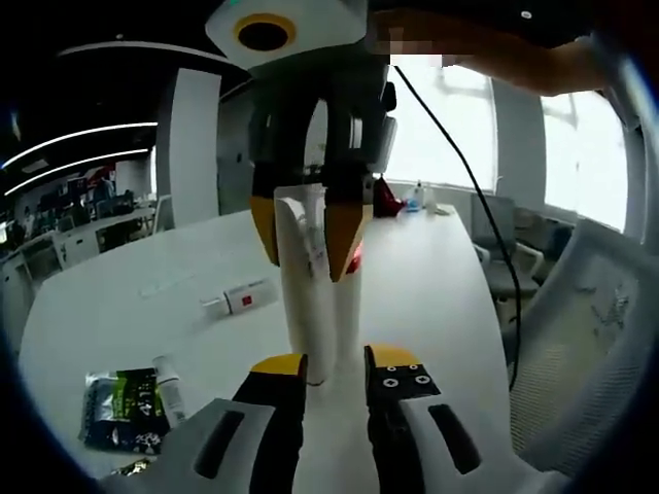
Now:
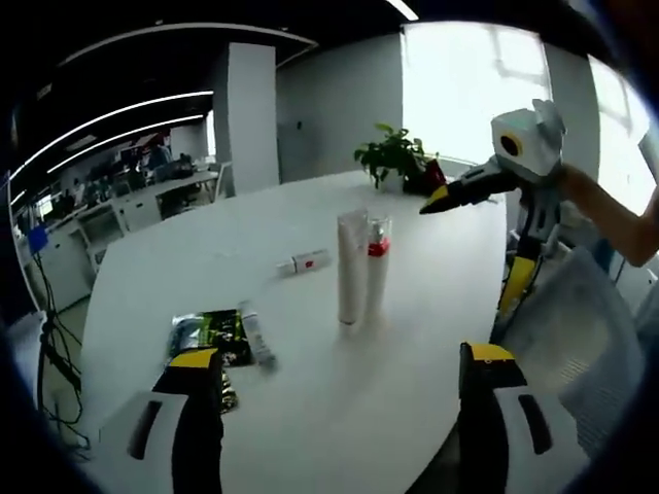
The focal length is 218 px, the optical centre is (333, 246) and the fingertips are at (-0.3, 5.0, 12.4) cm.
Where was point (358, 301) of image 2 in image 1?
[323, 350]
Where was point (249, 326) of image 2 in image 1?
[168, 396]
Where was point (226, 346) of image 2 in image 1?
[145, 423]
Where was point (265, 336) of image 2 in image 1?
[189, 410]
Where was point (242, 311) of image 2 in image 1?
[160, 371]
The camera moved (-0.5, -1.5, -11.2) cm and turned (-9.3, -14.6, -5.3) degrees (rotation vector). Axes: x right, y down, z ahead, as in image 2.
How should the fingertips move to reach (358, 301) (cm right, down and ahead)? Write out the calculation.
In image 1: (323, 350)
Lens distortion: too large to triangulate
Depth ~ 27.5 cm
Right of the camera ~ 3.3 cm
Down from the camera ~ 7.0 cm
From the fingertips = (right, down, depth) - fingertips = (3.3, 7.0, 27.5) - (-0.3, 5.0, 12.4) = (3.6, 2.0, 15.1) cm
If I closed now, would that point be between the fingertips? no
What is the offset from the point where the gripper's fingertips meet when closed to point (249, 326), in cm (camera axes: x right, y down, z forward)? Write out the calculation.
In image 1: (168, 396)
Lens distortion: too large to triangulate
Depth ~ 28.2 cm
Right of the camera ~ -12.0 cm
Down from the camera ~ 11.5 cm
From the fingertips = (right, down, depth) - fingertips = (-12.0, 11.5, 28.2) - (-0.3, 5.0, 12.4) = (-11.7, 6.5, 15.8) cm
If I closed now, would that point be between the fingertips? no
